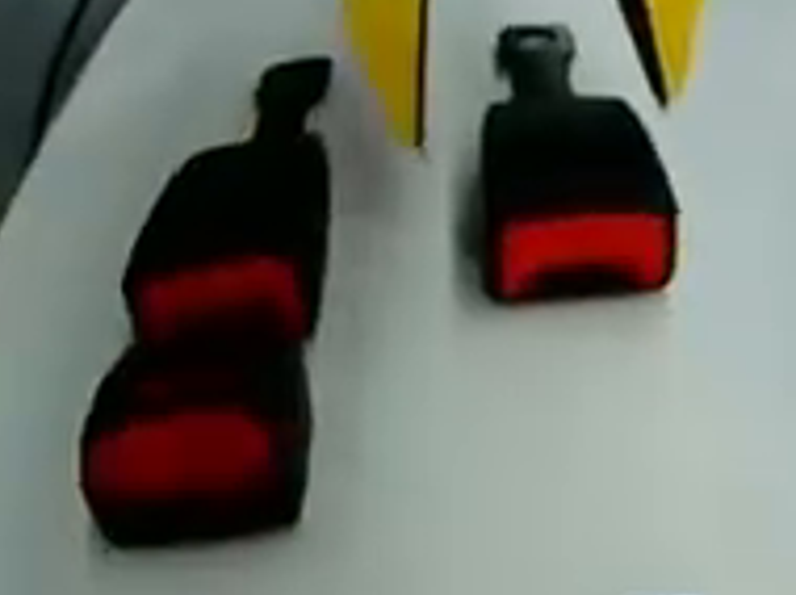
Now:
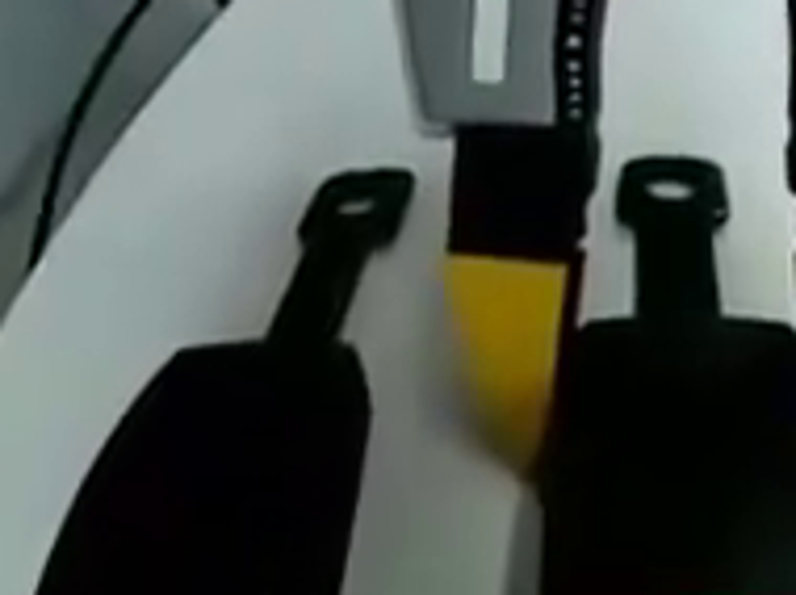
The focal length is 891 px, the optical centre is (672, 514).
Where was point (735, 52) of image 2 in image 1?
out of view
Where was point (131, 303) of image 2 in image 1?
[129, 158]
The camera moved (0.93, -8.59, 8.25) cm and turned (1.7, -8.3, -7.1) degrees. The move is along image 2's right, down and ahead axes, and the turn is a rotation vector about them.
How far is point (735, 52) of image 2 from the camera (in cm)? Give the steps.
Match in image 1: out of view, so can't triangulate
Depth ≈ 29.4 cm
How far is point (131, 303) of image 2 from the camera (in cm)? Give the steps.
Match in image 1: (129, 158)
Lens distortion: too large to triangulate
Depth ≈ 21.4 cm
